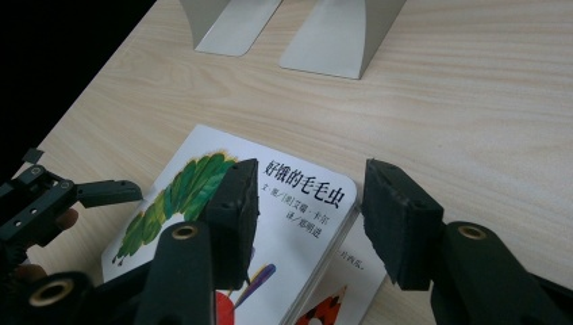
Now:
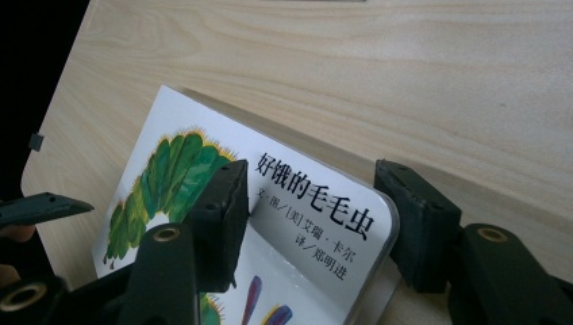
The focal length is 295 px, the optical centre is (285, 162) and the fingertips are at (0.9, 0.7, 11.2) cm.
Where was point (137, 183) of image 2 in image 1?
[160, 195]
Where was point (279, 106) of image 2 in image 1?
[294, 138]
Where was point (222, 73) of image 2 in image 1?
[248, 113]
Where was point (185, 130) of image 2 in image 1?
[212, 152]
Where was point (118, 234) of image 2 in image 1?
[132, 237]
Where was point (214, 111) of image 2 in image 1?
[237, 137]
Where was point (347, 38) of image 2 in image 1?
[347, 100]
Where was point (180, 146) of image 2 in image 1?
[205, 164]
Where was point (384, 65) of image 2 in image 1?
[371, 118]
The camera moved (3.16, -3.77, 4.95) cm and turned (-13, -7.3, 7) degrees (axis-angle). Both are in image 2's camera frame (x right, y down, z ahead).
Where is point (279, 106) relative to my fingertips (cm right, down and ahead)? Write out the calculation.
In image 1: (294, 138)
Lens distortion: small
Corrected for the turn = (294, 138) rotated by (13, 7.3, -7) degrees = (326, 64)
Disparity in x = 326 - 279 = 47 px
Pixels from centre = 326 - 285 = 41 px
Depth = (focal length * move right - pixels from centre * move ahead) / disparity = (295 * 3.16 - 41 * 4.95) / 47 = (932.2 - 202.95) / 47 = 729.25 / 47 = 15.5 cm
Right of the camera = (x - centre x) * depth / focal length = (279 - 285) * 15.5 / 295 = -0.3 cm
Down from the camera = (y - centre y) * depth / focal length = (106 - 162) * 15.5 / 295 = -2.9 cm
From the fingertips = (right, down, depth) - fingertips = (-0.3, -2.9, 15.5) - (0.9, 0.7, 11.2) = (-1.2, -3.6, 4.3) cm
If I closed now, would that point be between the fingertips? no
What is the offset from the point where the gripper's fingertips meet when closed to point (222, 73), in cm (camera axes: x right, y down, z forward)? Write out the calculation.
In image 1: (248, 113)
Lens distortion: small
Corrected for the turn = (248, 113) rotated by (13, 7.3, -7) degrees = (274, 44)
Disparity in x = 274 - 222 = 52 px
Pixels from centre = 274 - 285 = -11 px
Depth = (focal length * move right - pixels from centre * move ahead) / disparity = (295 * 3.16 - (-11) * 4.95) / 52 = (932.2 - (-54.45)) / 52 = 986.65 / 52 = 19.0 cm
Right of the camera = (x - centre x) * depth / focal length = (222 - 285) * 19.0 / 295 = -4.1 cm
Down from the camera = (y - centre y) * depth / focal length = (73 - 162) * 19.0 / 295 = -5.7 cm
From the fingertips = (right, down, depth) - fingertips = (-4.1, -5.7, 19.0) - (0.9, 0.7, 11.2) = (-5.0, -6.4, 7.8) cm
If I closed now, would that point be between the fingertips? no
